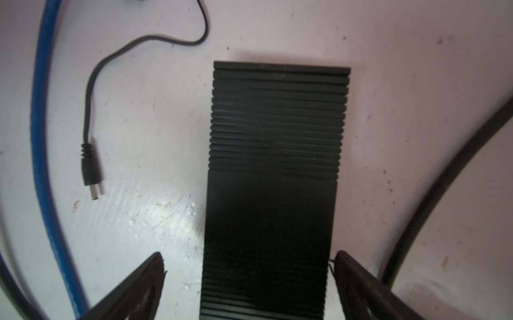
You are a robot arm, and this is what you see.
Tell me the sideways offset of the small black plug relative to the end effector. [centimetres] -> 10.2 cm to the left
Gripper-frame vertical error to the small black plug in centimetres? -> 2.4 cm up
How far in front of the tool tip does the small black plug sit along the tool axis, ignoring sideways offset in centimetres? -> 4.2 cm
